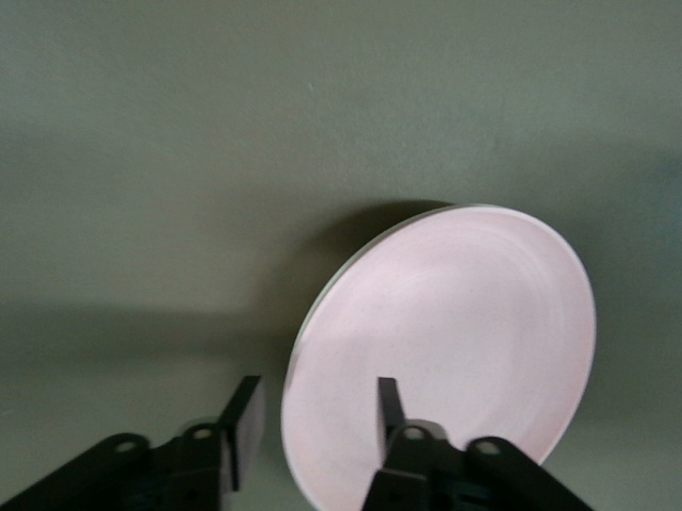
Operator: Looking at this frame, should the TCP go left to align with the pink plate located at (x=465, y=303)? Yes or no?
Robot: no
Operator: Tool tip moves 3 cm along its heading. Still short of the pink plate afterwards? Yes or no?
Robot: yes
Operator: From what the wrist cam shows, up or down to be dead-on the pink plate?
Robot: up
